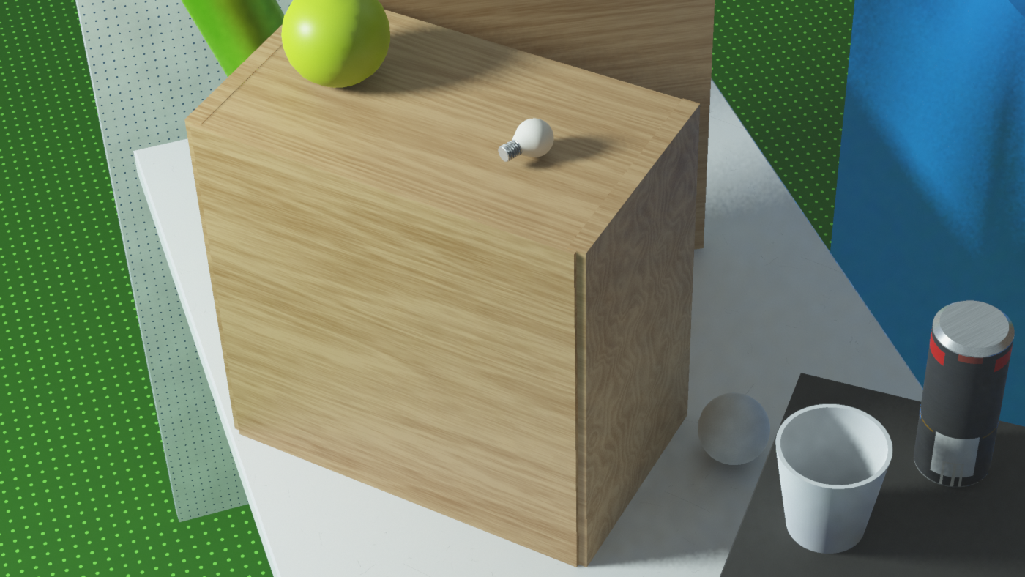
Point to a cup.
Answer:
[833, 460]

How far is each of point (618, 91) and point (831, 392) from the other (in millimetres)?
266

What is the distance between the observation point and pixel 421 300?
1.536 metres

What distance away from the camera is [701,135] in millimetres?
1816

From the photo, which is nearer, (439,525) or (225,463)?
(439,525)

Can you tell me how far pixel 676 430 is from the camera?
1743 mm

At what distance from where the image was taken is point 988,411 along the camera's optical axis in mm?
1449

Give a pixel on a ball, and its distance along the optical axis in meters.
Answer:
(733, 428), 1.679 meters

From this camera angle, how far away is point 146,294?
240.3cm

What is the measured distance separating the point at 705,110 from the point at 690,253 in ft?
0.684

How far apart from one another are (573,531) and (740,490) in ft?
0.512

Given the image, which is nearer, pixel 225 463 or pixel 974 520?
pixel 974 520

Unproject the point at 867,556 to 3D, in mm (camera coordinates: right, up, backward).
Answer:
(238, -179, -1457)

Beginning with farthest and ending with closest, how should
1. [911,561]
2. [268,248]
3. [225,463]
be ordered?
[225,463] → [268,248] → [911,561]

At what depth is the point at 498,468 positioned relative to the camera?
5.298 ft

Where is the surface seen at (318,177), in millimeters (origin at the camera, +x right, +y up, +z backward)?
(-134, 77, -1507)

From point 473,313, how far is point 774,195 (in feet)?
1.717

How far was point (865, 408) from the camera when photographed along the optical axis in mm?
1558

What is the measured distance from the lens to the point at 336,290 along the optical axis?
1.577 m
